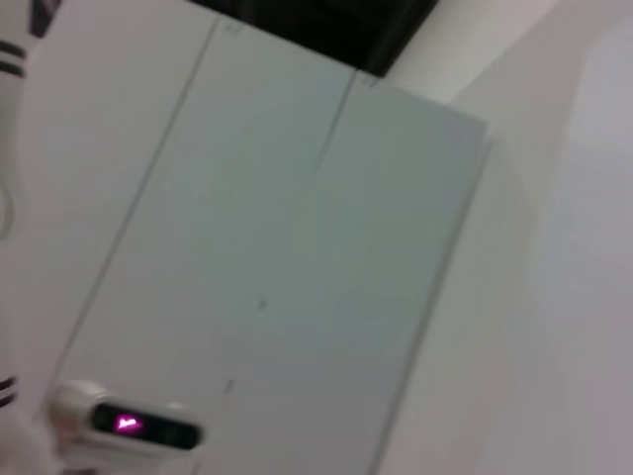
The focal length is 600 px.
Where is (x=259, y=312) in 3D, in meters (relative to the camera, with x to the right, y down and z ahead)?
(-0.145, 0.164, 1.361)

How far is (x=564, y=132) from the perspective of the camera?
104.9 centimetres

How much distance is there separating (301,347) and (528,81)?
30.50 inches

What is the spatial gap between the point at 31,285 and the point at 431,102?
1018mm

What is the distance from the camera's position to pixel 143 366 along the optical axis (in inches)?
51.72

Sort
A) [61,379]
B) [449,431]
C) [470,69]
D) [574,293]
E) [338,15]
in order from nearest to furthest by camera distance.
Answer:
[574,293], [449,431], [61,379], [470,69], [338,15]

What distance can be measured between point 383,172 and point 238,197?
351 mm

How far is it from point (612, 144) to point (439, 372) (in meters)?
0.549

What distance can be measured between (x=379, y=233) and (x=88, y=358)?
2.311ft

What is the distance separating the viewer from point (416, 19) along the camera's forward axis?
2893mm

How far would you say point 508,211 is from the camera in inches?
45.89

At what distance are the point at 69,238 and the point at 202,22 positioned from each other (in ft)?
1.980

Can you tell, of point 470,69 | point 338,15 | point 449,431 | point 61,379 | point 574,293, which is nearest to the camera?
point 574,293

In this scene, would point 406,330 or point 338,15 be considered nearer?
point 406,330

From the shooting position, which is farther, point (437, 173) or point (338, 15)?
point (338, 15)

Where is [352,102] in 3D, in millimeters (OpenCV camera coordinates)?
(72, -338, 1467)

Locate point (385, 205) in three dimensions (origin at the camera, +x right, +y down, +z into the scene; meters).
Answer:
(0.148, -0.084, 1.428)

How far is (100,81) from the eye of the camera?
55.38 inches

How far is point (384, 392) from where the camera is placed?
4.442ft

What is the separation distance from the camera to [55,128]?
4.511ft

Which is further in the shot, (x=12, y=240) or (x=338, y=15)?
(x=338, y=15)

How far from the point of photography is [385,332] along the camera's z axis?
4.517 ft

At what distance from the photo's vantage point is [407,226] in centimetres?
142.3
